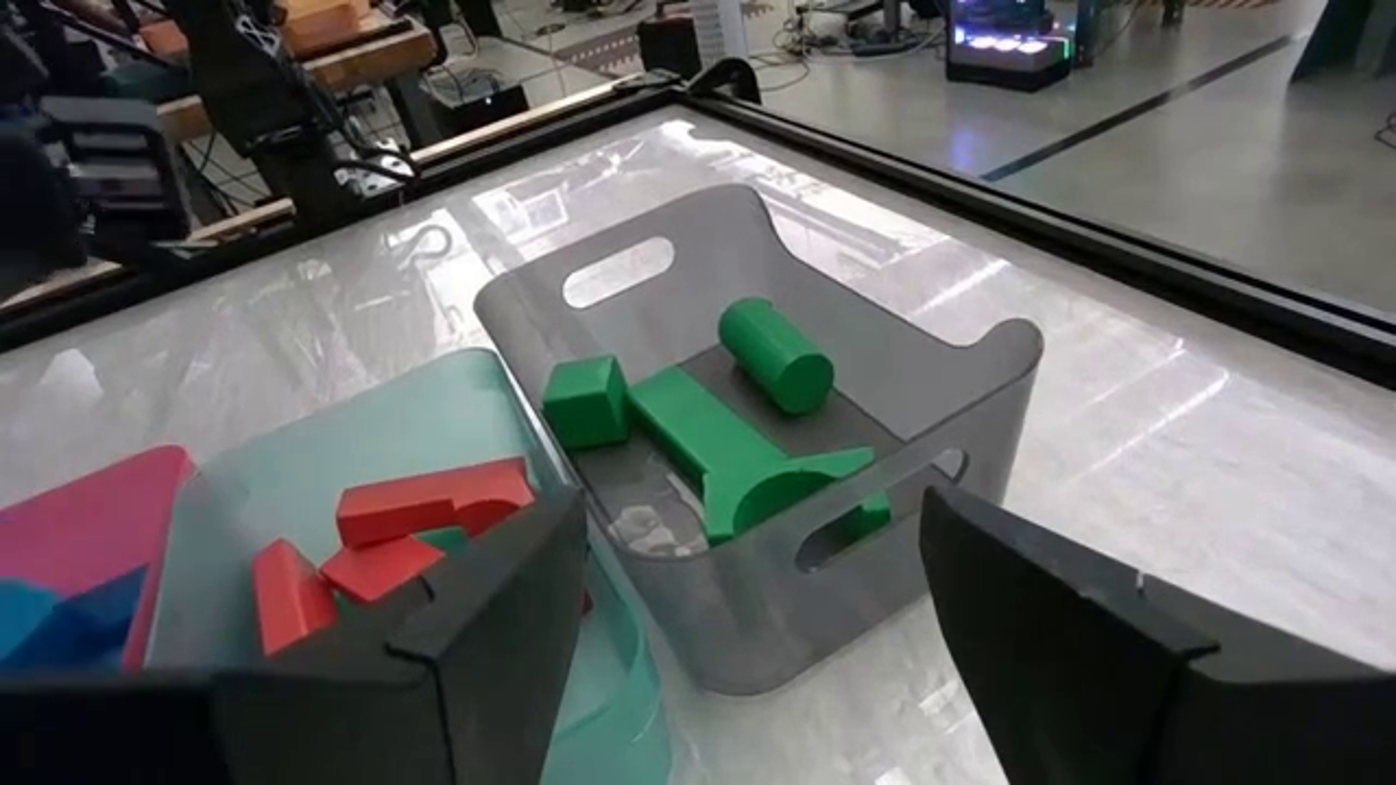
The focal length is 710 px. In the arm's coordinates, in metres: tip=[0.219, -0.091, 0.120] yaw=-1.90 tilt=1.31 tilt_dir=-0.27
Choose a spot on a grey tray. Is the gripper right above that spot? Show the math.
Grey tray: at (987, 404)
Spot straight below the gripper: below the image
Offset right in the image ≈ 0.058 m
Offset up in the image ≈ 0.072 m
Image right, in the arm's axes = (cos(yaw), sin(yaw)) = (cos(-1.90), sin(-1.90)) = (-0.323, -0.946)
Image up, in the arm's axes = (-sin(yaw), cos(yaw)) = (0.946, -0.323)
Move = offset right × image right + offset up × image up = 0.058 × (-0.323, -0.946) + 0.072 × (0.946, -0.323) = (0.049, -0.078) m
New position = tip + move = (0.219, -0.091) + (0.049, -0.078) = (0.268, -0.169) m
Length of the move = √(0.049² + (-0.078)²) = 0.092 m
Lined up (within 0.02 m)? 0.092 ≥ 0.02, so no
